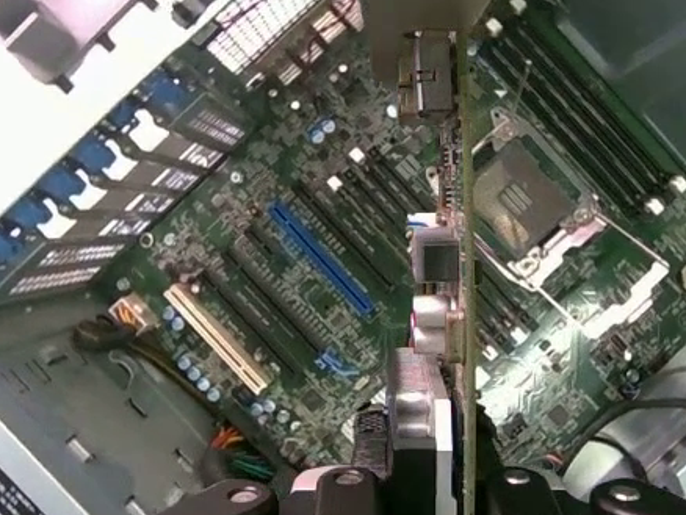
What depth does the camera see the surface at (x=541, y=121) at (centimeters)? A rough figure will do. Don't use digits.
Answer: Thirty-eight centimetres.
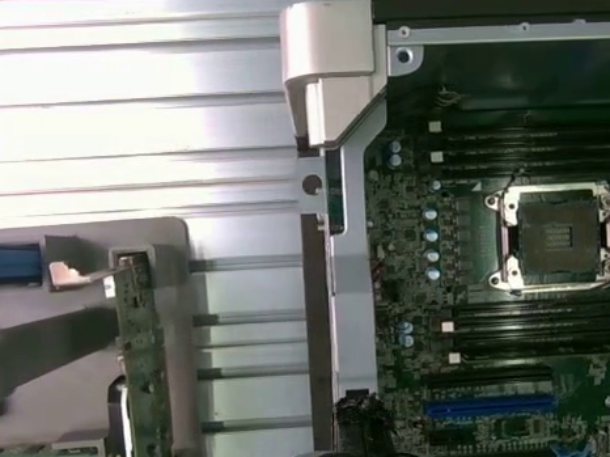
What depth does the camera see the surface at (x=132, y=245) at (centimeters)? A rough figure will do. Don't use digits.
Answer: Thirty-eight centimetres.
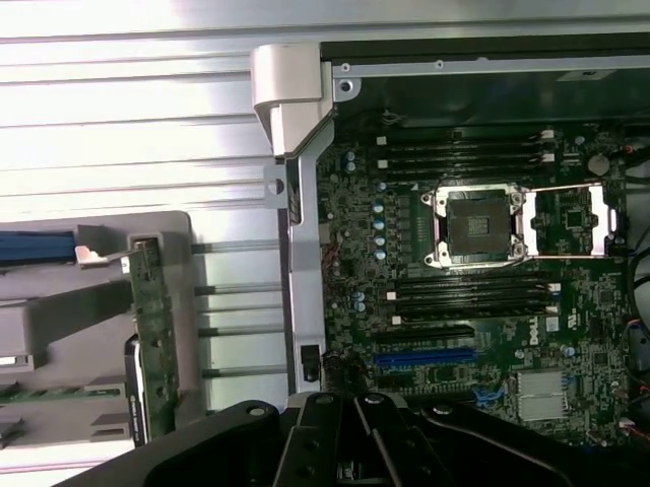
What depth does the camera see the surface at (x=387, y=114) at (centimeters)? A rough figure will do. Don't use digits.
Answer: Thirty-one centimetres.
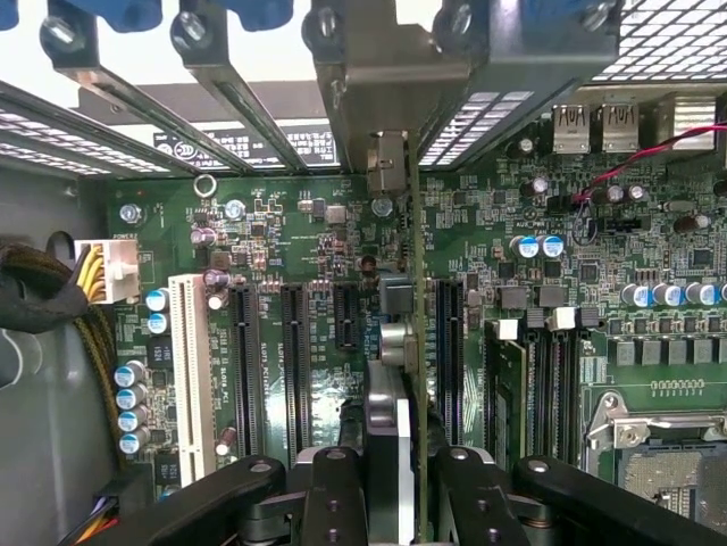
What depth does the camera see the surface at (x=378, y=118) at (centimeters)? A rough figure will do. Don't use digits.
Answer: Ten centimetres.
